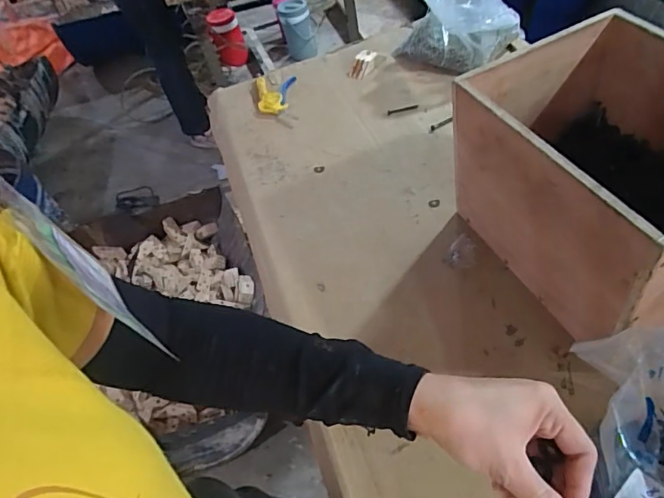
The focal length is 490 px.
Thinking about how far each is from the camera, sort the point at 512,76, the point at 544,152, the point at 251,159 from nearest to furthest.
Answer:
the point at 544,152
the point at 512,76
the point at 251,159

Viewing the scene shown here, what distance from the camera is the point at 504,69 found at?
58.6cm

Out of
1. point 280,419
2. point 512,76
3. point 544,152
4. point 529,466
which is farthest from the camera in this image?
point 280,419

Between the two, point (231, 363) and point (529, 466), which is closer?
point (529, 466)

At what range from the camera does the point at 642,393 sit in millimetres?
462

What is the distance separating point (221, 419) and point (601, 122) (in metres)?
1.085

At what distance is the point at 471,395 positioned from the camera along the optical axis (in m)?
0.312

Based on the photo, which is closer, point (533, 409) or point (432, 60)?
point (533, 409)

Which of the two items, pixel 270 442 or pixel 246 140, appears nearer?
pixel 246 140

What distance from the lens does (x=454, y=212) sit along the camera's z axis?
2.518 ft

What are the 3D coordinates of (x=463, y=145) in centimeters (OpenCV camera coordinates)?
(16.9, -13.3, 61.2)

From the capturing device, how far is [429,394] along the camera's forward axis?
0.314 metres

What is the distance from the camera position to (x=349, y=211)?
80.9 centimetres

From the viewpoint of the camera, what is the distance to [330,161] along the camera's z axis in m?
0.902

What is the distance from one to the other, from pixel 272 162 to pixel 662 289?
675 mm

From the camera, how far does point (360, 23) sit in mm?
2652

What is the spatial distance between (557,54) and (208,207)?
1.490 meters

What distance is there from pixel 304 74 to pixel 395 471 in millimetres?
858

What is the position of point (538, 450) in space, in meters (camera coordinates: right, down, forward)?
(0.144, 0.140, 0.329)

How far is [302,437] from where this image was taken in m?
1.411

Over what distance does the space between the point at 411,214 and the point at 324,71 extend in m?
0.496

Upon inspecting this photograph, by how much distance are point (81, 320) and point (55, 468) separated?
0.112 m

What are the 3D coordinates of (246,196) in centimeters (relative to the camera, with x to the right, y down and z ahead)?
(-14.5, -9.3, 88.3)
